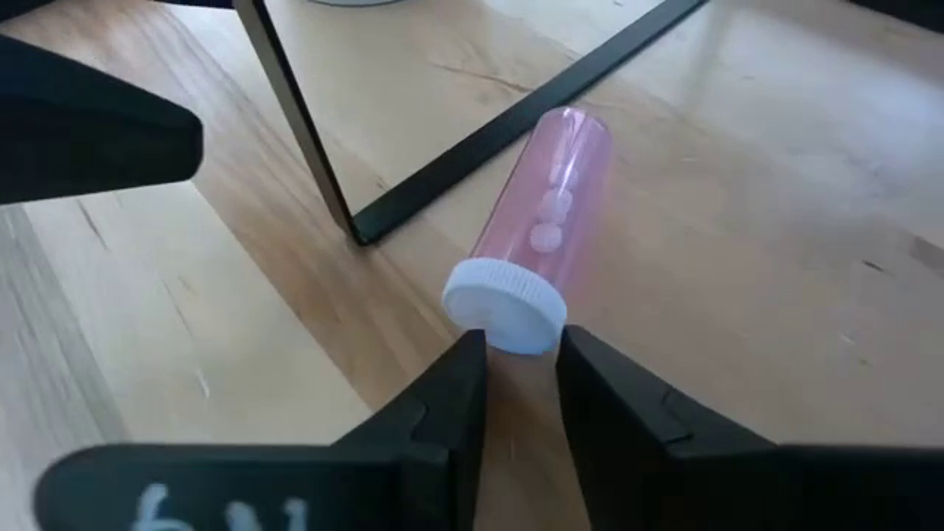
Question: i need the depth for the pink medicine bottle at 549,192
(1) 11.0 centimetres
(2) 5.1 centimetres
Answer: 1

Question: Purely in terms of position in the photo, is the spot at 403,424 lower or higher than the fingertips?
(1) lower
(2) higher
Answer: 1

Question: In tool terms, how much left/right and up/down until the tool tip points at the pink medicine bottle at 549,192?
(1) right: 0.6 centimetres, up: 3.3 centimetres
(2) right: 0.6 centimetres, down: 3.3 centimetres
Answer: 1

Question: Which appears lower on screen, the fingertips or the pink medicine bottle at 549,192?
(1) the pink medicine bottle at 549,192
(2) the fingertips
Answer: 2

